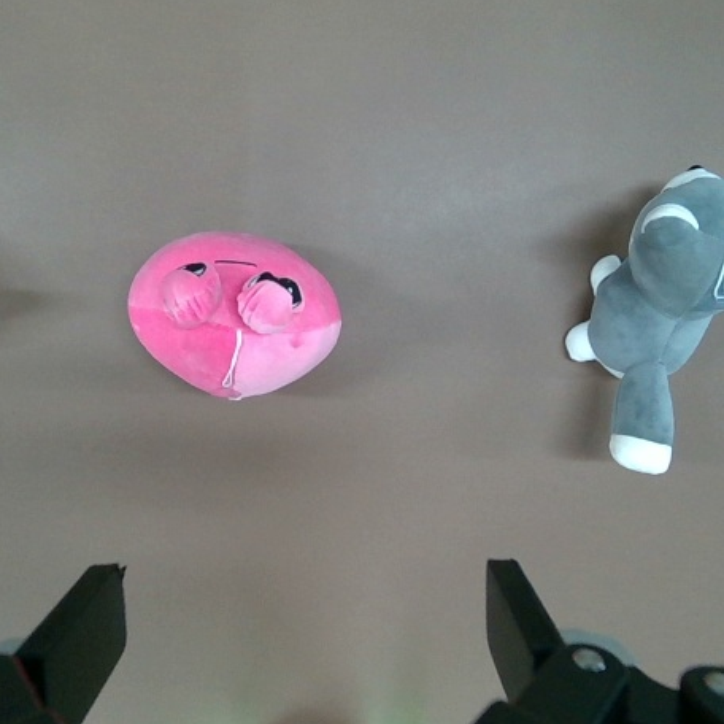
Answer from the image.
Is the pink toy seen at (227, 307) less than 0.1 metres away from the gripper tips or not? No.
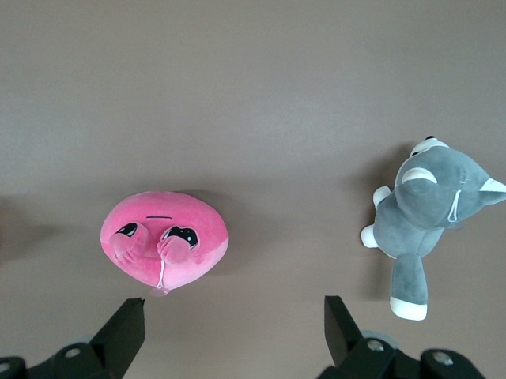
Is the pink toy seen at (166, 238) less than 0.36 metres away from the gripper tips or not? Yes.
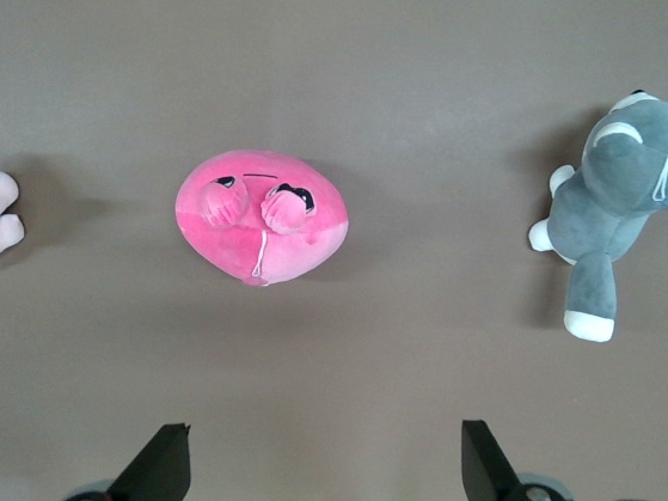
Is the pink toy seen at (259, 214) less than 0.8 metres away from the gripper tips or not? Yes.
